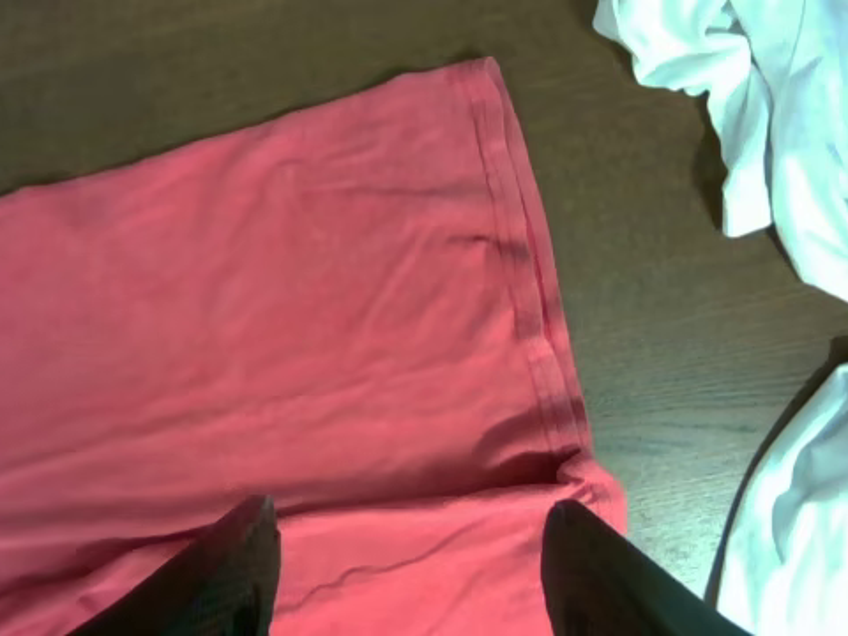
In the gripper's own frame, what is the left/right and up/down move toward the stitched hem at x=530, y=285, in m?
Right: 0.060 m, down: 0.037 m.

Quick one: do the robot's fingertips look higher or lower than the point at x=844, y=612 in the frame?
Higher.

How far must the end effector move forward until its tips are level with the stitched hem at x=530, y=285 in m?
0.202 m.

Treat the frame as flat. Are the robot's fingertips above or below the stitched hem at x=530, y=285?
Below.

